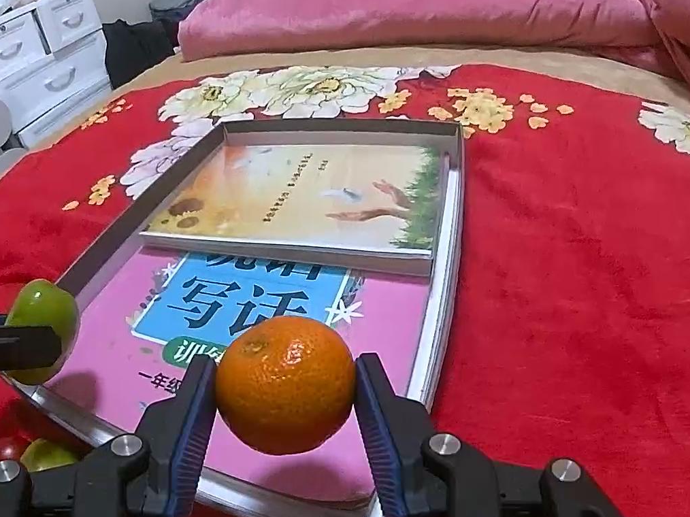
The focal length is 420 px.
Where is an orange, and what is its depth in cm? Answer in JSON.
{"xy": [286, 377], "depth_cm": 10.2}
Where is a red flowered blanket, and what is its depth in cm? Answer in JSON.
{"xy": [645, 310], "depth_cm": 16.0}
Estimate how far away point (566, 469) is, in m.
0.062
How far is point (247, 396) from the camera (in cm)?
10.3
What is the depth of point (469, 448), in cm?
7.3
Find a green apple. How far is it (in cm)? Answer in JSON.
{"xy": [40, 304], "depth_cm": 16.9}
